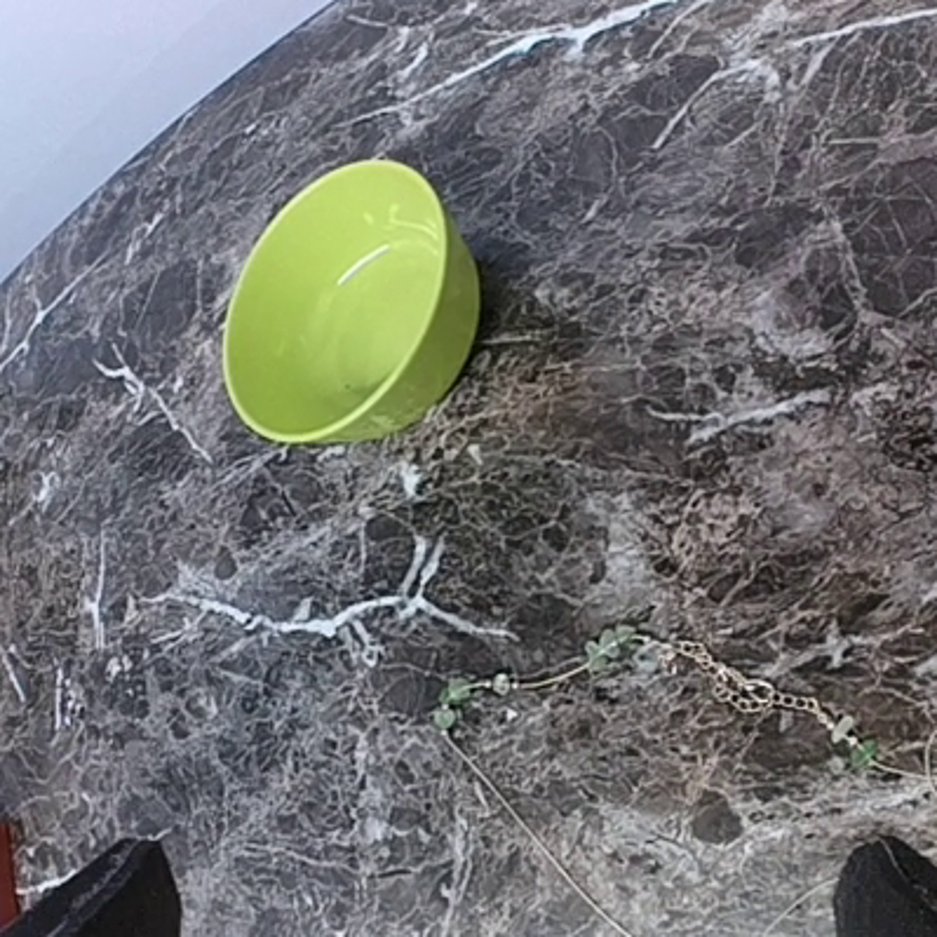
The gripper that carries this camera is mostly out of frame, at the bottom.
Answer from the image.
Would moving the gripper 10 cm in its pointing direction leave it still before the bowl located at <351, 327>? yes
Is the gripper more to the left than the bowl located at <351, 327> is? no
